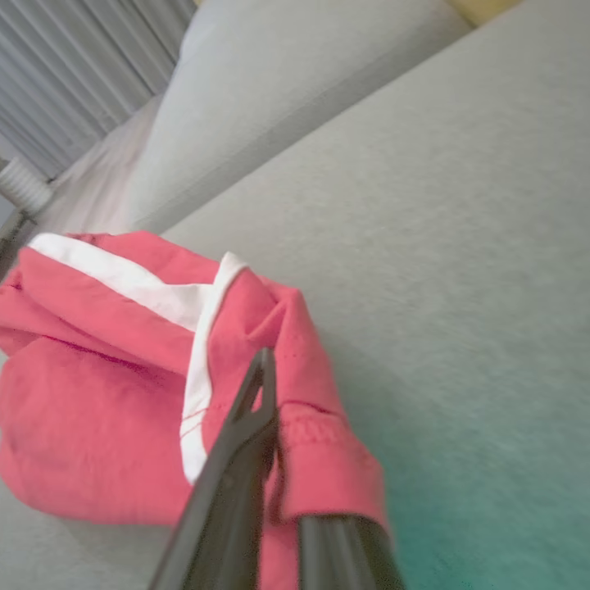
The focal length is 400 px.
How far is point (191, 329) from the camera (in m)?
0.155
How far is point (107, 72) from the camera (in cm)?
317.9
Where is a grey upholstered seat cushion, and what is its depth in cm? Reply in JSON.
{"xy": [528, 224], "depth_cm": 16.8}
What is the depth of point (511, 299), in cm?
15.4
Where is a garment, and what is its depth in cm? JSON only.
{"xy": [131, 324], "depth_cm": 16.7}
